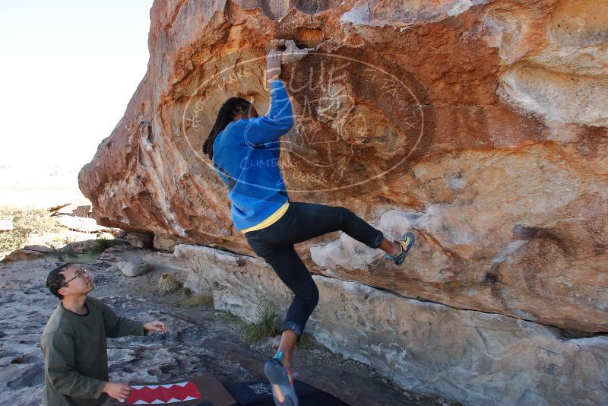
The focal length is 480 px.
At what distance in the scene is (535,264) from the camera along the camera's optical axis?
3145mm

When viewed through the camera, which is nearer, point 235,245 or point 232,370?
point 232,370

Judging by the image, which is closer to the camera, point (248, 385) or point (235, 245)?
point (248, 385)

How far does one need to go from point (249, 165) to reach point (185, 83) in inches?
76.4

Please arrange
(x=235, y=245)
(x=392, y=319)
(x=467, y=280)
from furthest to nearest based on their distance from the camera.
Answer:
(x=235, y=245), (x=392, y=319), (x=467, y=280)

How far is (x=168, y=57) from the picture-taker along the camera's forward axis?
171 inches

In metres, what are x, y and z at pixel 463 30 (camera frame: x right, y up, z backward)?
(0.86, 0.93, -2.59)

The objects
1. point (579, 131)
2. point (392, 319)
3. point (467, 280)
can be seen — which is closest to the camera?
point (579, 131)

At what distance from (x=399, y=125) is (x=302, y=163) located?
1.04m

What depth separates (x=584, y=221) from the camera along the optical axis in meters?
2.82

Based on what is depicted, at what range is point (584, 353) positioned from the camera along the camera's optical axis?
3115 mm

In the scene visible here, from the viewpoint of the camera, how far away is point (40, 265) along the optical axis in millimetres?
8961

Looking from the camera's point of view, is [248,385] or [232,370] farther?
[232,370]

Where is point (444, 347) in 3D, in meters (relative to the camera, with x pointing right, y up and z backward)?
(1.12, -1.15, -3.82)

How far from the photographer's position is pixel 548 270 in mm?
3104

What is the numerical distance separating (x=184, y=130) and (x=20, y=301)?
3913 millimetres

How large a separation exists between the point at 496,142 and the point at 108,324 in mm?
2645

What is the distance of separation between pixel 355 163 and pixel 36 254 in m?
8.49

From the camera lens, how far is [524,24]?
8.21ft

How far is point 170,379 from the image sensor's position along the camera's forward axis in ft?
13.1

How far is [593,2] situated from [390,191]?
5.64ft

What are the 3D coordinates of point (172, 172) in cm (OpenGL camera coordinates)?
(-150, 34, -545)

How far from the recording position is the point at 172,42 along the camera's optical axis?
4.23 meters
